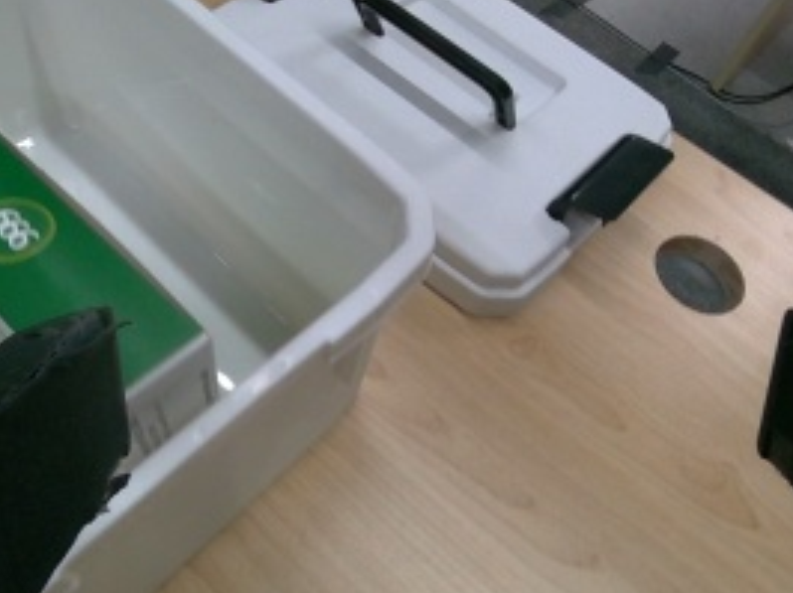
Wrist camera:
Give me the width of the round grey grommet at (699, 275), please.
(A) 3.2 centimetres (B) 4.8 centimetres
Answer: (B) 4.8 centimetres
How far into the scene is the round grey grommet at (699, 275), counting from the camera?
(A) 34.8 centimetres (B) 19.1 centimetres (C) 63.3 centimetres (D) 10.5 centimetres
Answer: (A) 34.8 centimetres
